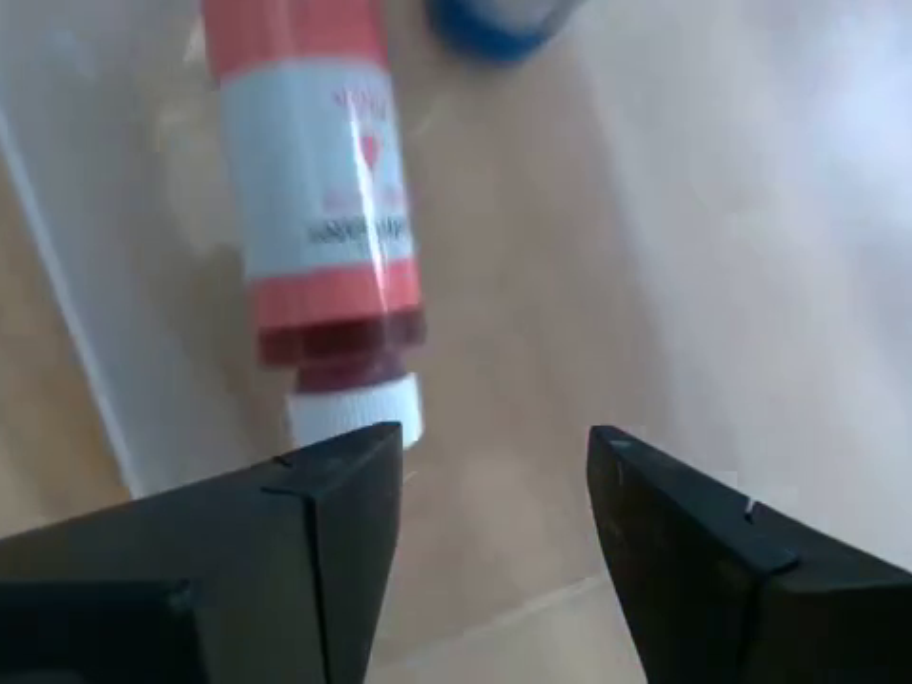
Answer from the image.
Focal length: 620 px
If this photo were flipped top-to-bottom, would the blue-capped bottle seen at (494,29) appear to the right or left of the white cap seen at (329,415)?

right

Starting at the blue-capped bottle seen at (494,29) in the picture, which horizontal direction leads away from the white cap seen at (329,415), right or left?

right

